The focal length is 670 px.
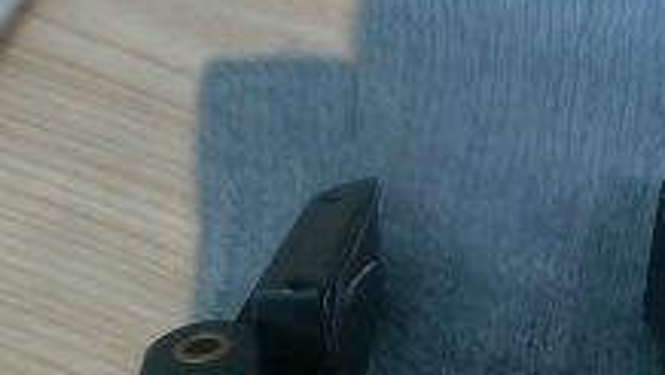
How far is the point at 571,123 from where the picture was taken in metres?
0.10

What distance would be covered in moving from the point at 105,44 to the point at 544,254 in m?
0.10

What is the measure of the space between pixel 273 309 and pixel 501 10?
73mm

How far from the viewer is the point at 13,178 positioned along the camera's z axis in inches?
5.34

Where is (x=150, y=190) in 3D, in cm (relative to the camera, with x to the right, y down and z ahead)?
(-3.3, 0.1, 13.1)

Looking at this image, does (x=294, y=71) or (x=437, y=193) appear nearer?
(x=437, y=193)

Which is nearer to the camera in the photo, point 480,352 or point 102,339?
point 480,352

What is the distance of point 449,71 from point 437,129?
13 millimetres

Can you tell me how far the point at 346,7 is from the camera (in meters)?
0.14

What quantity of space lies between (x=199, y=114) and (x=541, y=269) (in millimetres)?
76

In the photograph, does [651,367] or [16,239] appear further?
[16,239]

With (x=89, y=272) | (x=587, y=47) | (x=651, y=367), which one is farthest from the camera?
(x=89, y=272)

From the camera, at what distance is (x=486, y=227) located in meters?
0.09

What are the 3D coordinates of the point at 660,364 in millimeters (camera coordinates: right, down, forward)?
(44, 24, 82)

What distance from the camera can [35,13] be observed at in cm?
15.0

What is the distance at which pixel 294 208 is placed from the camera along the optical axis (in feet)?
0.35

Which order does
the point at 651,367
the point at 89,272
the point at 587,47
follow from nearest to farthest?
1. the point at 651,367
2. the point at 587,47
3. the point at 89,272

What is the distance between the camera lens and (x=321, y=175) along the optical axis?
4.19 inches

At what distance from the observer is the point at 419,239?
0.10m

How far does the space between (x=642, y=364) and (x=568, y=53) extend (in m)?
0.05

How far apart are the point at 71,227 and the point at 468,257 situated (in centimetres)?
7.6

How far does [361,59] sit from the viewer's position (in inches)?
4.74

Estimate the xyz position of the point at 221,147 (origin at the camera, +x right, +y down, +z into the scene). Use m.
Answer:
(-0.019, -0.007, 0.121)
